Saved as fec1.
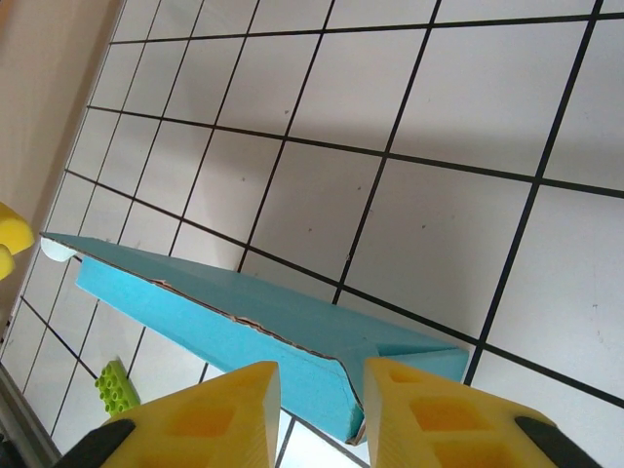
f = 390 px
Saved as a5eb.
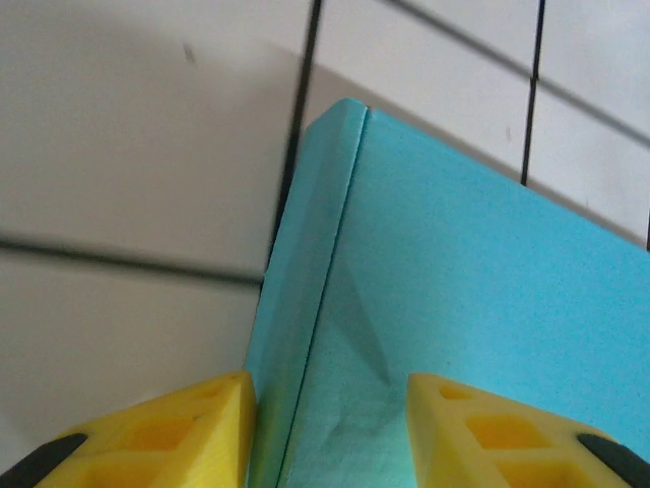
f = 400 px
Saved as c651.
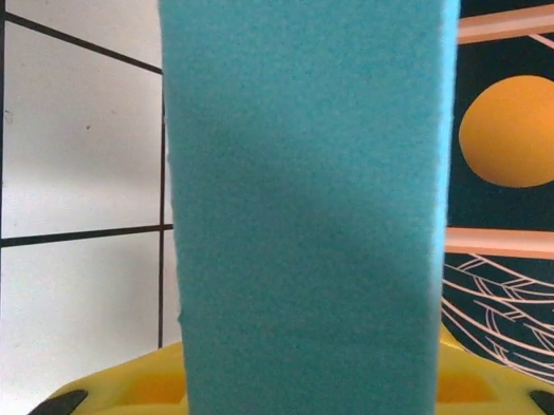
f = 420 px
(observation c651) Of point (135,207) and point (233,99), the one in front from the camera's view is point (233,99).
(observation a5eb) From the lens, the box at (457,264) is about 11.5 centimeters away.
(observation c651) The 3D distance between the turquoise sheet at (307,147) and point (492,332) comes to 74.0 centimeters.
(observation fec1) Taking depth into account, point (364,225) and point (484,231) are 8.1 centimeters apart.
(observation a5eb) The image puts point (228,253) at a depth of 10.8 centimeters.
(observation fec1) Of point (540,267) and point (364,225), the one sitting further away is point (364,225).
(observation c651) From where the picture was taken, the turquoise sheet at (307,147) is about 5.1 centimeters away.
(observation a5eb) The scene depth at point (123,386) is 9.6 centimeters.
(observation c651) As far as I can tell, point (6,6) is 18.5 centimeters from the camera.
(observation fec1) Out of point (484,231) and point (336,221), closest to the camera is point (484,231).
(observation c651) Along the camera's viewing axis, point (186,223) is 5.5 centimeters out.
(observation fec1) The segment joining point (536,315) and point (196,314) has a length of 17.8 centimeters.
